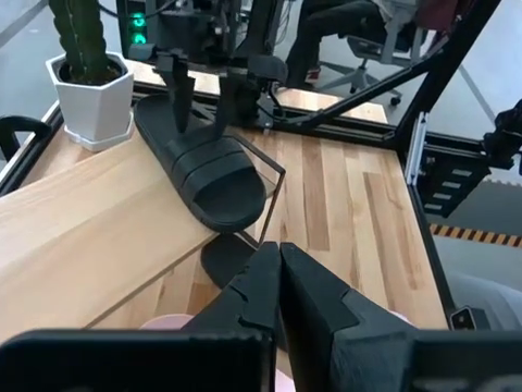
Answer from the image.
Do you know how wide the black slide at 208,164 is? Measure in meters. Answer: 0.093 meters
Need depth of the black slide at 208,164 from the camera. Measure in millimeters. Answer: 416 millimeters
